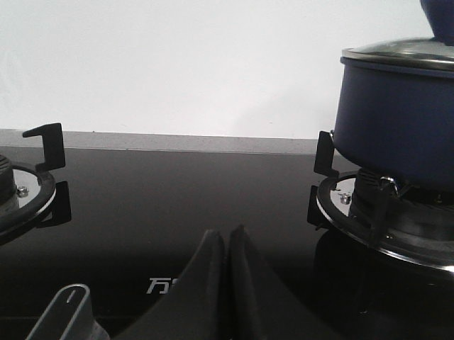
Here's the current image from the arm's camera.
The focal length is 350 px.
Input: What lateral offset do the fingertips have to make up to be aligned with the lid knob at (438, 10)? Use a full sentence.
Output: The TCP must translate sideways to align with the lid knob at (438, 10), by 16.6cm to the right.
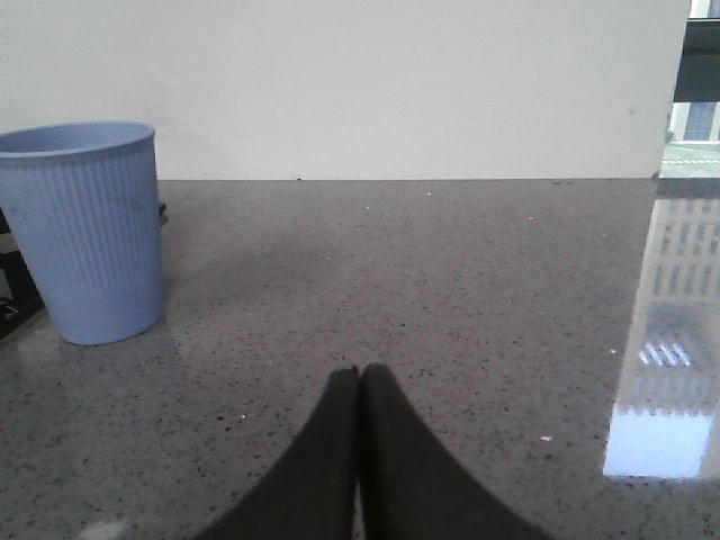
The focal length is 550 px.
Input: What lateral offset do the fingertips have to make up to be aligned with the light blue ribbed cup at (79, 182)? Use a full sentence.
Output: The TCP must translate sideways to align with the light blue ribbed cup at (79, 182), by 12.8cm to the left.
